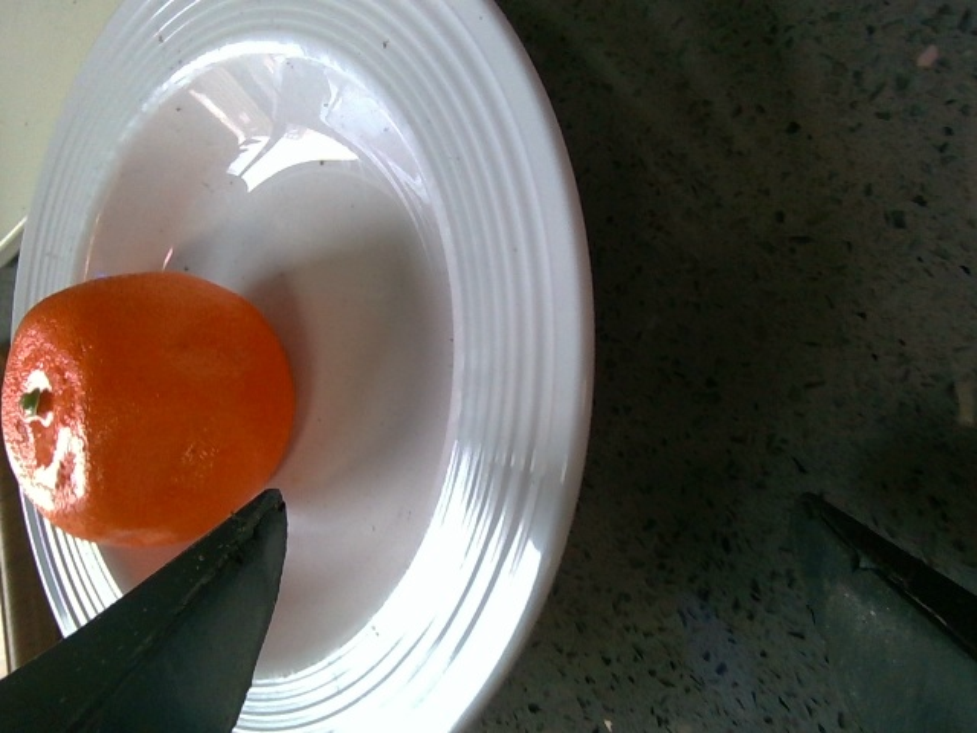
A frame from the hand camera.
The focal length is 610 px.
(1) Within 3 cm, is the end effector aimed at the plate at (347, 161)? Return a boolean.
Solution: false
(2) How far must the fingertips go to be at the orange? No need to be exact.
Solution: about 9 cm
(3) Along the gripper's forward direction, how far do the fingertips have left to the plate at (347, 161)? No need to be exact.
Solution: about 9 cm
